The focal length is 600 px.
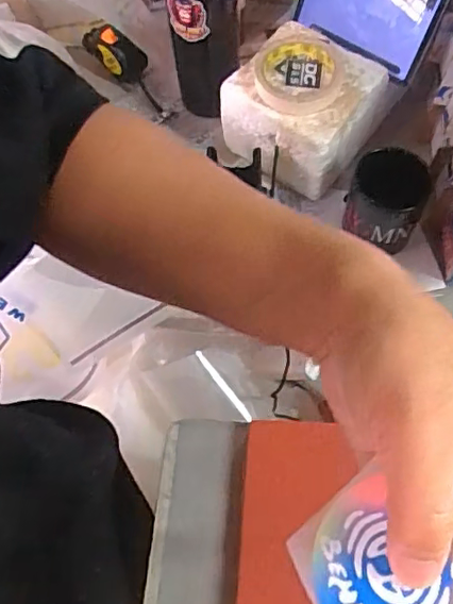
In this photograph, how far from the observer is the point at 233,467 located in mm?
461

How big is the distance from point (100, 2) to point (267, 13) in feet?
0.828

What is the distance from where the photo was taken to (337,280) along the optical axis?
0.244 meters

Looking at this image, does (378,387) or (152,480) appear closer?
(378,387)

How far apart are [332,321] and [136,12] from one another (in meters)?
0.683

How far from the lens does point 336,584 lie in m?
0.223

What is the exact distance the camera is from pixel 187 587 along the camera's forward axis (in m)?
0.439

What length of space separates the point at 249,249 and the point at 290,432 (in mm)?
225

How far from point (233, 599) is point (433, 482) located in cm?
27.5

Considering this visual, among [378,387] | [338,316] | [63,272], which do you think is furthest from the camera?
[63,272]

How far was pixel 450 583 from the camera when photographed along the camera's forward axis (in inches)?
8.32

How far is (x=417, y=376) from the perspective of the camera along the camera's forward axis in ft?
0.674

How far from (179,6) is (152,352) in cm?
42.0

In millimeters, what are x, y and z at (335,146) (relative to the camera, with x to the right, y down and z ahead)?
(117, -166, 616)

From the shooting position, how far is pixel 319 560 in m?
0.227

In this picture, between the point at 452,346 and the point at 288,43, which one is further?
the point at 288,43

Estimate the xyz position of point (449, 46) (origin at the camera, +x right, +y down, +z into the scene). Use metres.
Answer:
(0.249, -0.286, 0.622)

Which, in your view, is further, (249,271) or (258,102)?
(258,102)

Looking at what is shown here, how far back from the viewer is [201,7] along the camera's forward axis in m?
0.589

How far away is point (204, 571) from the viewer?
1.440ft

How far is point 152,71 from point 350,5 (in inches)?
11.40

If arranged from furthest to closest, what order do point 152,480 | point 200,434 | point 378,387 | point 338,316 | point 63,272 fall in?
point 152,480 > point 63,272 > point 200,434 > point 338,316 > point 378,387

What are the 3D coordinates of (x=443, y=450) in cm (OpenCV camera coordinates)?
(7.3, 4.9, 19.9)
